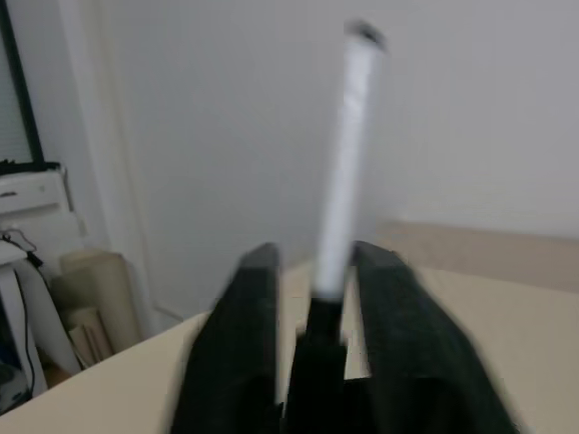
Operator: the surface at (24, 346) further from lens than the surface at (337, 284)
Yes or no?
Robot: yes
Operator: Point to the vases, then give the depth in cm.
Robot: I can't tell, because I don't see any vases.
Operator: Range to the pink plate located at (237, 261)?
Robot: I'd need a view that shows the pink plate, and this one doesn't.
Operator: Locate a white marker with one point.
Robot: (345, 158)
